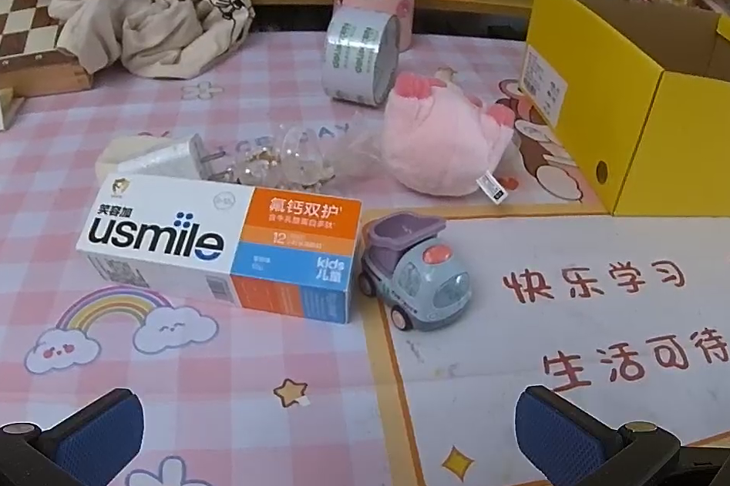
Prompt: For an observer way out past the tape roll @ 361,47 and the grey toy car, facing the camera, which would be the background object, the grey toy car or the tape roll?
Response: the grey toy car

Prompt: Measuring sideways from the cardboard box @ 677,112, which edge of the frame, left or right, could a ruler reach only in the longest distance?
Response: left

Prompt: After turning the picture upside down, would the grey toy car end up nearer the bottom edge than the plush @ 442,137?
Response: no

